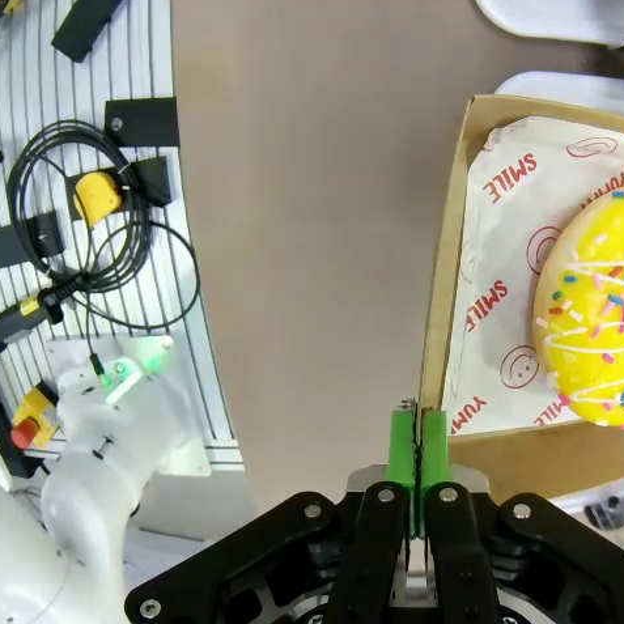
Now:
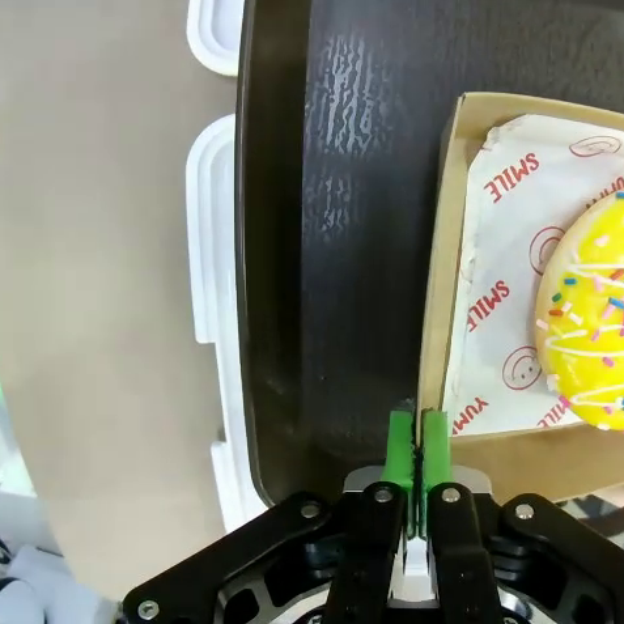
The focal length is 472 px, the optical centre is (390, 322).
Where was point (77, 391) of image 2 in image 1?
[325, 352]
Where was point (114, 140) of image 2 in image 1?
[385, 87]
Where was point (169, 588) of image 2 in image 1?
on the gripper
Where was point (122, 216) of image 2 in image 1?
[397, 165]
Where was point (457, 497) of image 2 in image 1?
on the gripper
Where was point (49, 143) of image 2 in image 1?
[298, 87]
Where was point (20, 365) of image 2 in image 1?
[249, 331]
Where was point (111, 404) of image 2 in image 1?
[366, 362]
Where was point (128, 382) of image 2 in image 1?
[391, 337]
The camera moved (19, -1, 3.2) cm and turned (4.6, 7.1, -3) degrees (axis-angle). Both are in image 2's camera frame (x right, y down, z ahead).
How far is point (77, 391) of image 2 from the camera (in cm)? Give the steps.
In image 1: (325, 352)
Lens distortion: too large to triangulate
Depth by eye ≈ 39.0 cm
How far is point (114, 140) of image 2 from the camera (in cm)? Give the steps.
In image 1: (385, 87)
Lens distortion: too large to triangulate
Depth by eye ≈ 32.5 cm
